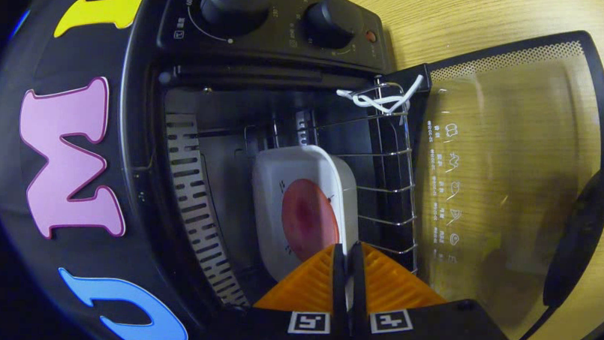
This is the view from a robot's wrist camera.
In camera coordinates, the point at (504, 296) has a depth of 12.6 cm.
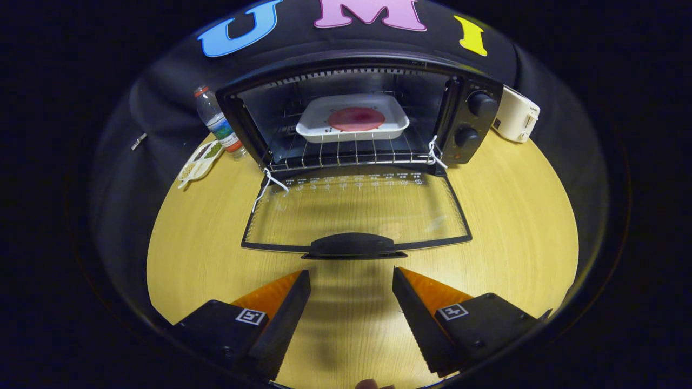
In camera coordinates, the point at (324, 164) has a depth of 22.5 cm.
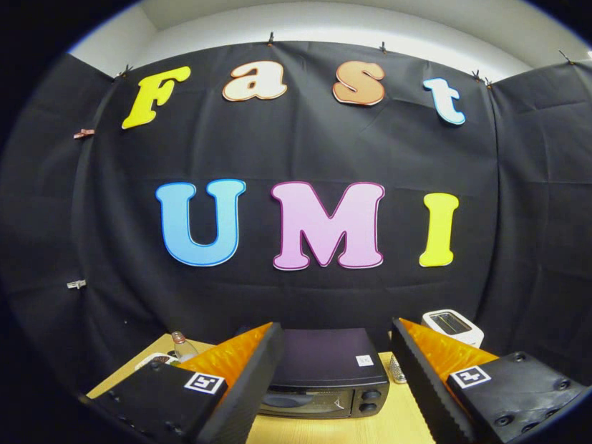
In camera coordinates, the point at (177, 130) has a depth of 73.1 cm.
